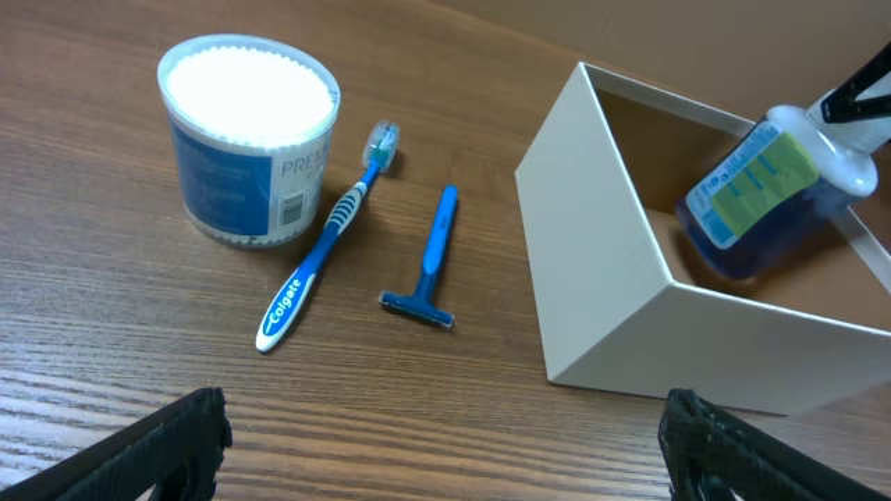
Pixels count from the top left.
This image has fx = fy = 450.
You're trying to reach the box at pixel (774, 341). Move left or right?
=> right
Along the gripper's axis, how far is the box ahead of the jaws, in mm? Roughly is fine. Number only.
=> 106
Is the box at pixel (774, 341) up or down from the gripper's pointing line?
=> down
